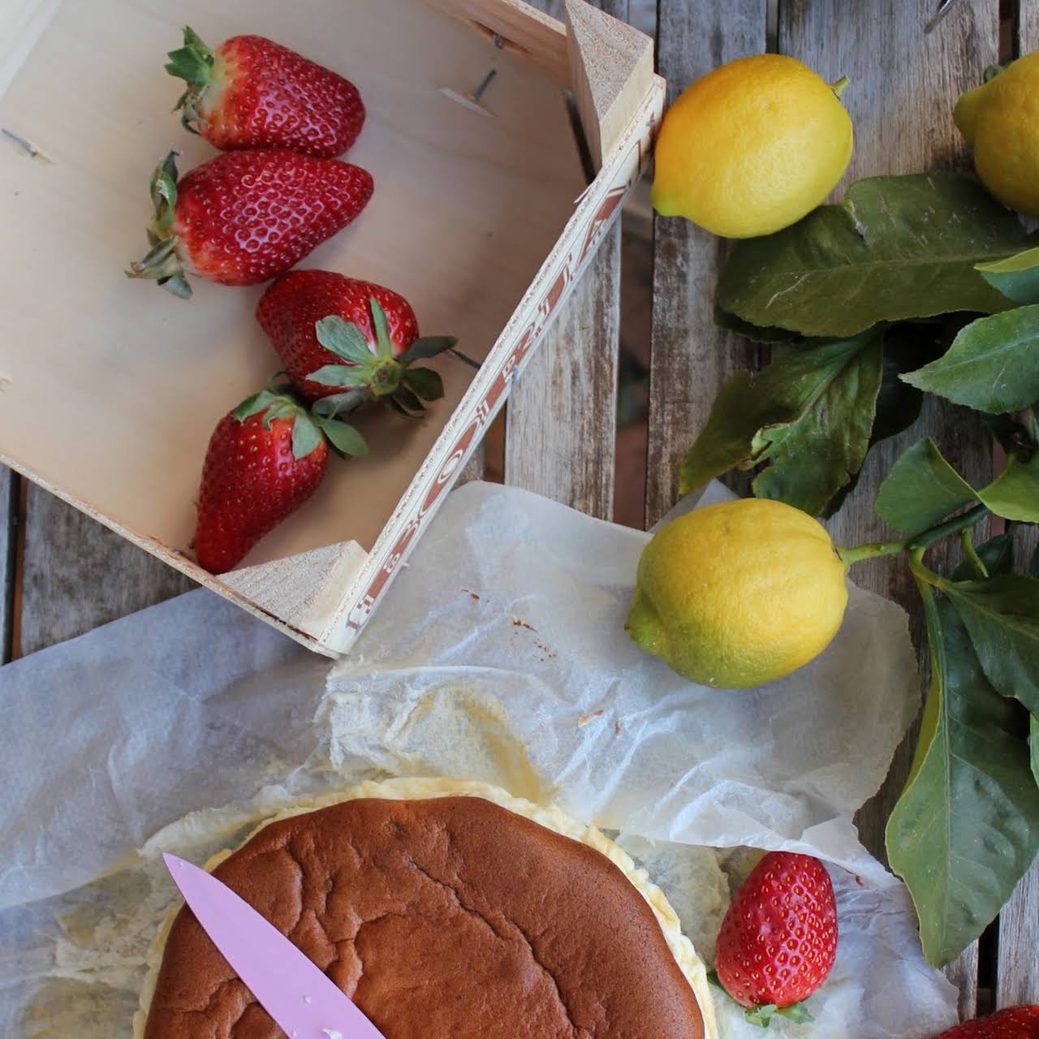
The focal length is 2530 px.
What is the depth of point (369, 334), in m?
0.855
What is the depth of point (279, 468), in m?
0.851
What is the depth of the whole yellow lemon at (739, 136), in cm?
83.7
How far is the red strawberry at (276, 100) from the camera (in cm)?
85.8
